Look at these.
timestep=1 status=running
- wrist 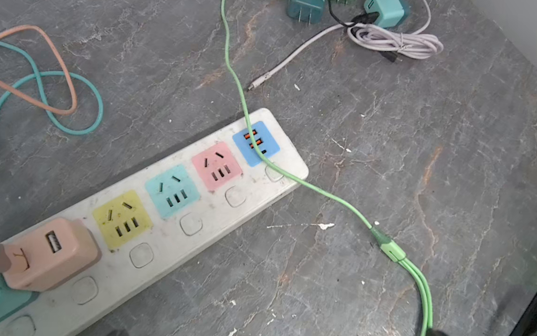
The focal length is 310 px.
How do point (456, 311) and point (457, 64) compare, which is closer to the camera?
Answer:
point (456, 311)
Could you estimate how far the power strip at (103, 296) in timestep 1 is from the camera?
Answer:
around 9.0 inches
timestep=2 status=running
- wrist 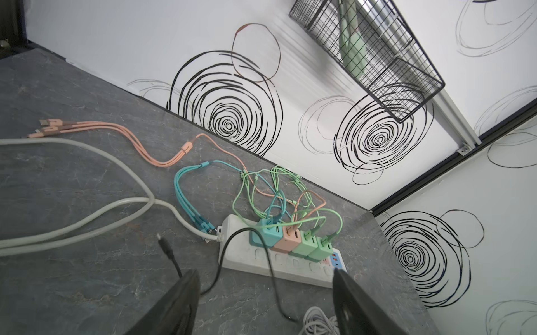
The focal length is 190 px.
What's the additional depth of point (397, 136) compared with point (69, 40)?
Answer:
around 9.8 inches
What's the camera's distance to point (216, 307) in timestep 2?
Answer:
around 10.2 inches
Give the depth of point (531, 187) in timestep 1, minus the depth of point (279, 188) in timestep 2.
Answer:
-6.6 inches
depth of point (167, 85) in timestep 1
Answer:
around 13.0 inches
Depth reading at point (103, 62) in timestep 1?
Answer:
around 12.8 inches
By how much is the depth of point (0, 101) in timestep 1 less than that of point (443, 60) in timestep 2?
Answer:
7.8 inches
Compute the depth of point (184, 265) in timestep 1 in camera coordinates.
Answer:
around 10.8 inches
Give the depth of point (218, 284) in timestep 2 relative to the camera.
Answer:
around 11.0 inches
